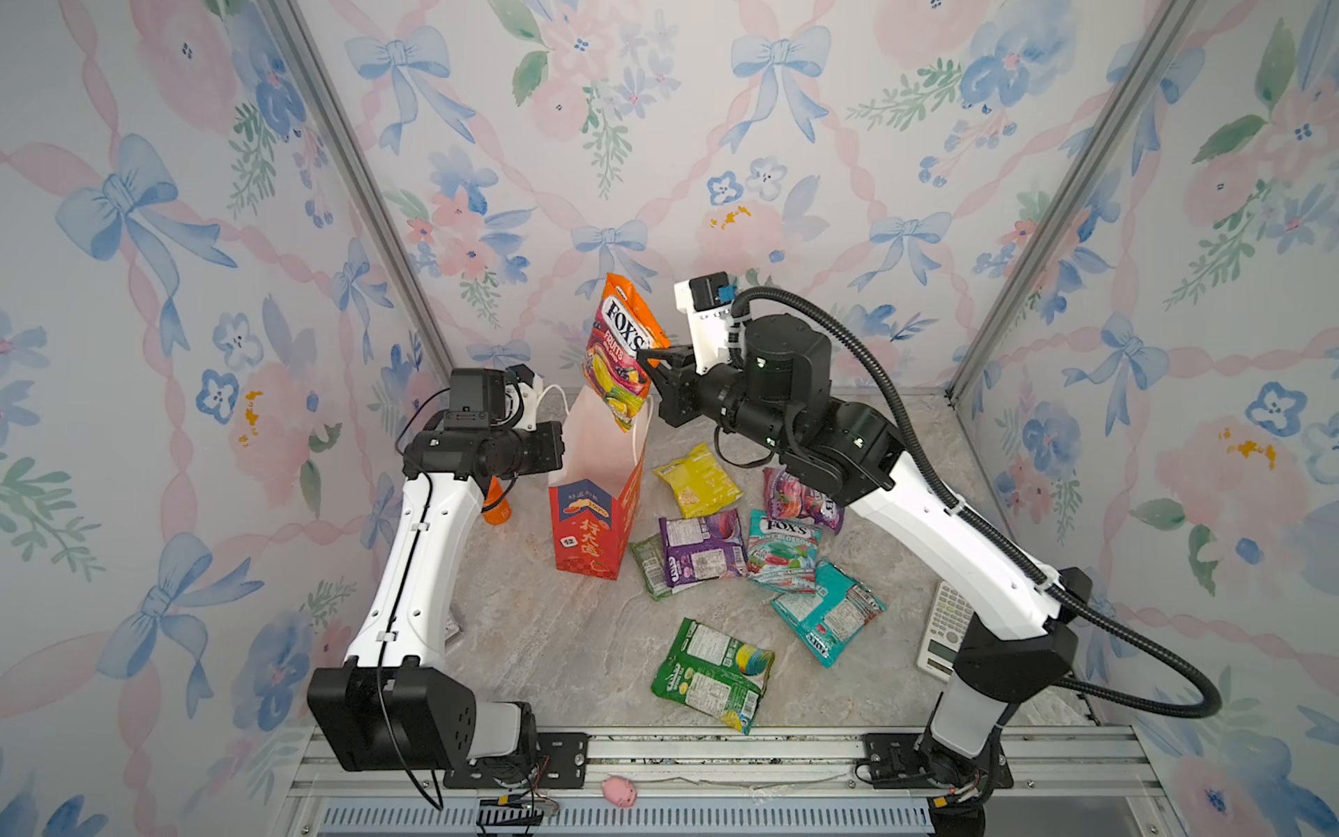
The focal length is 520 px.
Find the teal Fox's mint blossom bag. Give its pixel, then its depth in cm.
(780, 556), 92.5 cm
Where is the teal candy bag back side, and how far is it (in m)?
(826, 622), 0.857 m
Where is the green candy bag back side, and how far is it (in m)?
(722, 678), 0.799 m
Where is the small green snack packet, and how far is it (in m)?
(648, 550), 0.963 m
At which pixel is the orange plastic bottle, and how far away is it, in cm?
(501, 513), 98.7 cm
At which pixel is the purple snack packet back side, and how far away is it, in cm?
(704, 547), 94.4 cm
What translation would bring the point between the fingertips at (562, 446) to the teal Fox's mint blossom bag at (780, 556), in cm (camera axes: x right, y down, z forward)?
35.8, 19.6, 13.4
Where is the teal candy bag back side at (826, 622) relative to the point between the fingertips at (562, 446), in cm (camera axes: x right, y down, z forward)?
42.0, 28.9, 6.6
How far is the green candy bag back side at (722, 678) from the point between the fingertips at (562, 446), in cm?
43.1
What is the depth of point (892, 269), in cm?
103.3
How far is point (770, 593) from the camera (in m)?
0.91
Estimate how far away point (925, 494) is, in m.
0.44
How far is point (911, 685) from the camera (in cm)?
82.7
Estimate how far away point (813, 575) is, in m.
0.91
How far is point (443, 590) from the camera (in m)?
0.46
